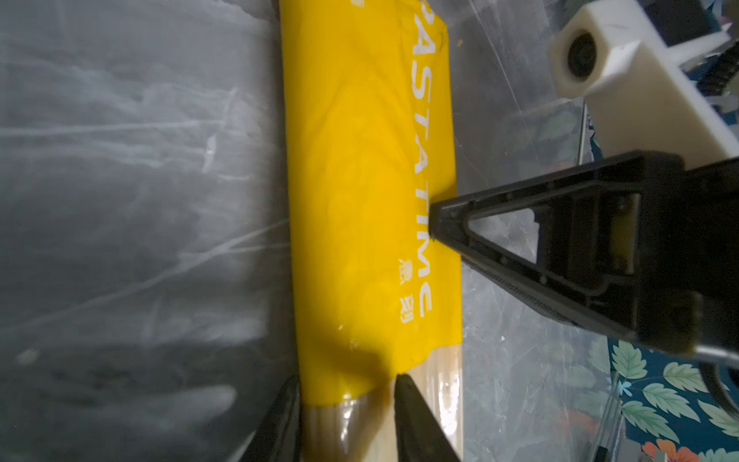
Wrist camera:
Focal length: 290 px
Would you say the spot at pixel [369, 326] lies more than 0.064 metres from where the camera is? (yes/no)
yes
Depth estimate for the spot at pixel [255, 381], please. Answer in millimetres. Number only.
93
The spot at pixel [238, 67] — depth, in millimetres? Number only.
94
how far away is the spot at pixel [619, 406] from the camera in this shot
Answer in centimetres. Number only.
58.4
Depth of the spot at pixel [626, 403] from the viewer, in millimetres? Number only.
602
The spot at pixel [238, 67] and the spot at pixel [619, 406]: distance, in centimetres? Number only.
80.0
